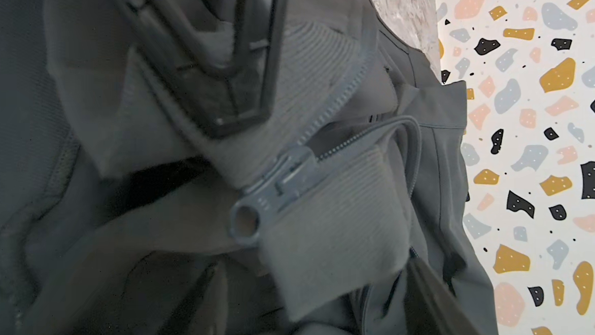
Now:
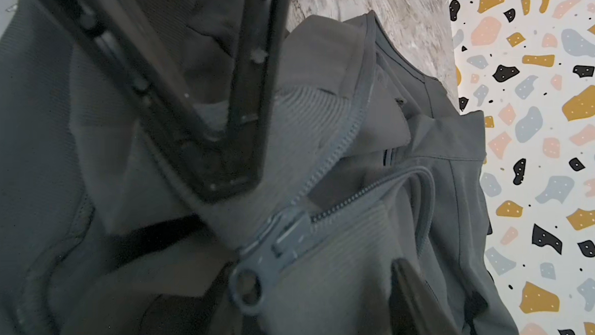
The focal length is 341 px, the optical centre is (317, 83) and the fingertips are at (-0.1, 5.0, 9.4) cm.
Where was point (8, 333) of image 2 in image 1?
out of view
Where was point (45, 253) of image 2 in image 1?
[20, 211]
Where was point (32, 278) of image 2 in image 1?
[7, 235]
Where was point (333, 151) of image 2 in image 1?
[342, 91]
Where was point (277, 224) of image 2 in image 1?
[283, 164]
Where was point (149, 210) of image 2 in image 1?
[147, 150]
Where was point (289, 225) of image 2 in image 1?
[295, 166]
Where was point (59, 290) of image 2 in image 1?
[37, 248]
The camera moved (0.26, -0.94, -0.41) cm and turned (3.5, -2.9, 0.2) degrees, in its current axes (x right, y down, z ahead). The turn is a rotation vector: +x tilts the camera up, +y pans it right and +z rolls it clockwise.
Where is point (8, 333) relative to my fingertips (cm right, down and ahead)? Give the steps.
Same point in image 1: out of view, so can't triangulate
Depth ≈ 11.4 cm
Right of the camera ≈ -10.3 cm
Down from the camera ≈ 7.8 cm
Offset = (right, down, depth) − fingertips = (-10.3, 7.8, 11.4) − (-0.1, 5.0, 9.4) = (-10.2, 2.8, 2.0) cm
Would the fingertips close on that exact spot? no
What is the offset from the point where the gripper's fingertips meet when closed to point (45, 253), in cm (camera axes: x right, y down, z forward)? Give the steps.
Same point in image 1: (20, 211)
Lens distortion: small, but non-square pixels can throw off triangulation
Depth ≈ 13.1 cm
Right of the camera ≈ -10.5 cm
Down from the camera ≈ 6.1 cm
Offset = (right, down, depth) − fingertips = (-10.5, 6.1, 13.1) − (-0.1, 5.0, 9.4) = (-10.4, 1.1, 3.7) cm
Would the fingertips close on that exact spot? no
